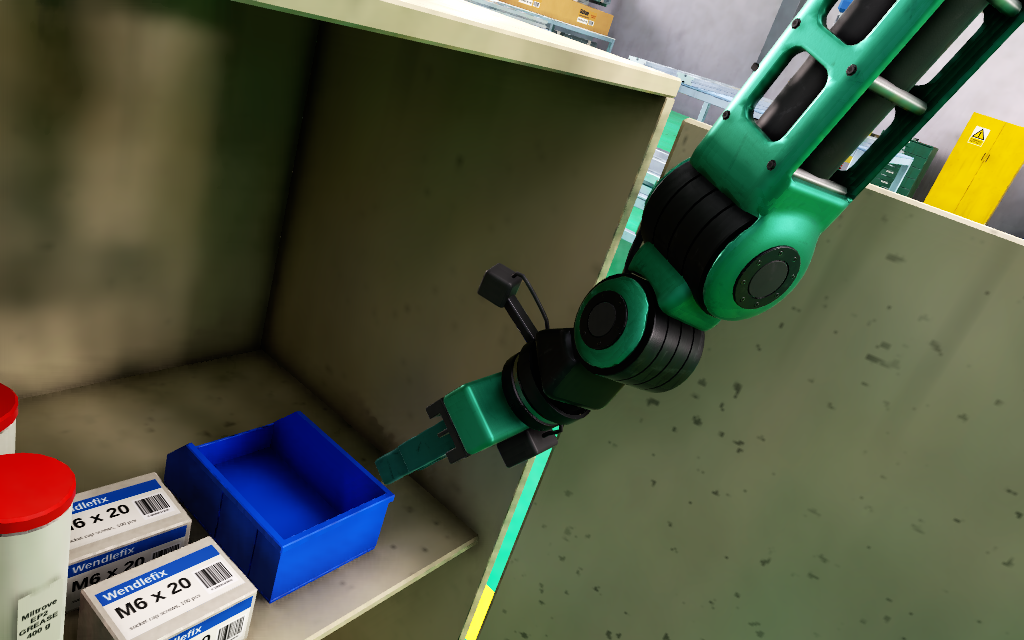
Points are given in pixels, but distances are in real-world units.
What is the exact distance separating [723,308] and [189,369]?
27.10 inches

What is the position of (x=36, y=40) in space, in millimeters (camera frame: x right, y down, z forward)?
(-402, -236, 603)

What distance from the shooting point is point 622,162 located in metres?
0.600

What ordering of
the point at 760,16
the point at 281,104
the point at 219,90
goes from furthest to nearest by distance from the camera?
the point at 760,16 → the point at 281,104 → the point at 219,90

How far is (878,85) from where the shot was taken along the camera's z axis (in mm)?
365

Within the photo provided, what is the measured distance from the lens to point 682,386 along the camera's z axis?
620 mm

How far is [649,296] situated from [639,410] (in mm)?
212

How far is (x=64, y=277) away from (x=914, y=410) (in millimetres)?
787

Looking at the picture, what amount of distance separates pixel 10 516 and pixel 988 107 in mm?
13859

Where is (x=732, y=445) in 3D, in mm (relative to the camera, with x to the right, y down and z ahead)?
(190, 108, 616)

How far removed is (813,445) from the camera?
58.9cm

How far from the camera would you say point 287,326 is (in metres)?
0.921

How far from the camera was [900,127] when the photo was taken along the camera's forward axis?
0.401 metres

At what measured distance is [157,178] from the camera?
742mm

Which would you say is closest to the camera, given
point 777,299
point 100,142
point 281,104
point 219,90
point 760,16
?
point 777,299

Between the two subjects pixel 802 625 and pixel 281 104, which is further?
pixel 281 104

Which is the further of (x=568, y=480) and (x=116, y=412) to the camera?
(x=116, y=412)

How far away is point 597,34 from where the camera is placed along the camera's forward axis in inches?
342.43

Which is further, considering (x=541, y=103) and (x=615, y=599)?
(x=615, y=599)

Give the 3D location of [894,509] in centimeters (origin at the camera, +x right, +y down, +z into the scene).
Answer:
(30.9, 15.3, 57.7)

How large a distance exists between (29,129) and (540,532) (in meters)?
0.602

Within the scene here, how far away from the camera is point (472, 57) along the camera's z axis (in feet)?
2.225

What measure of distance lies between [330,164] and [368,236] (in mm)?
100
